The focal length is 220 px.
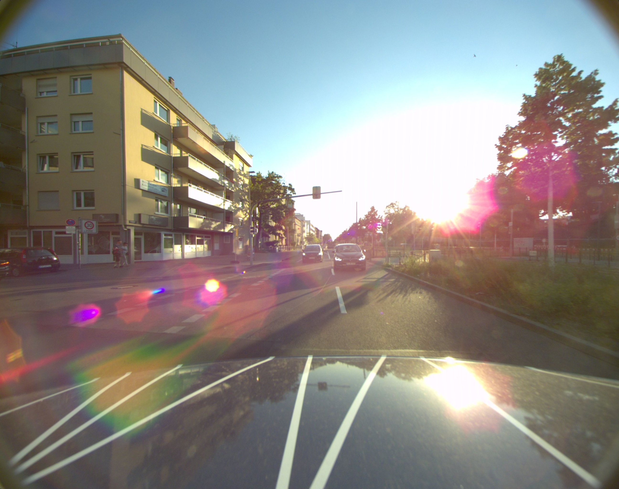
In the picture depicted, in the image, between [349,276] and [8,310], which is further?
[349,276]

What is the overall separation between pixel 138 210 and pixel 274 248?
2652cm

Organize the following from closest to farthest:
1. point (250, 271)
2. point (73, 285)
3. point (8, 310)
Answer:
1. point (8, 310)
2. point (73, 285)
3. point (250, 271)

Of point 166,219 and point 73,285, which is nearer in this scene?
point 73,285

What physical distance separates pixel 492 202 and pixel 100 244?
77.3 m

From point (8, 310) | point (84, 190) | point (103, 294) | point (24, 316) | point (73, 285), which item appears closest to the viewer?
point (24, 316)

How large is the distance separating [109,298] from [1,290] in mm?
5808

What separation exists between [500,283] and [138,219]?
69.5 feet

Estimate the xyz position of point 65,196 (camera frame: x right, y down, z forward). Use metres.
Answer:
(-17.85, -3.69, 15.82)

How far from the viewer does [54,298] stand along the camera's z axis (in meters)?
7.06

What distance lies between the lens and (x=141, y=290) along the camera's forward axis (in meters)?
8.35

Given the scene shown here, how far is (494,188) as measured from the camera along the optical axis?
60.0 metres

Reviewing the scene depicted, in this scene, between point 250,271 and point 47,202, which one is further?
point 47,202

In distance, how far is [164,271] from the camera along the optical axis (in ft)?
45.5

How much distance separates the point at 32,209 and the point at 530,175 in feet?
94.9

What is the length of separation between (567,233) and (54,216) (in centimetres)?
9025

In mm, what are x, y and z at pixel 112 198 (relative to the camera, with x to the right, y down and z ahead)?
(-14107, -3447, 15489)

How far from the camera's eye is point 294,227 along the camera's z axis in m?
75.3

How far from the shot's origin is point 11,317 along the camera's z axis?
17.8ft

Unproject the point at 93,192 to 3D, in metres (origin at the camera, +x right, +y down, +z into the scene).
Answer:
(-15.82, -3.98, 15.79)

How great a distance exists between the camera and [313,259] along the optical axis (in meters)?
18.7

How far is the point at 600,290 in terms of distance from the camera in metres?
5.15

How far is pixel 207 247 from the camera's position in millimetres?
26027
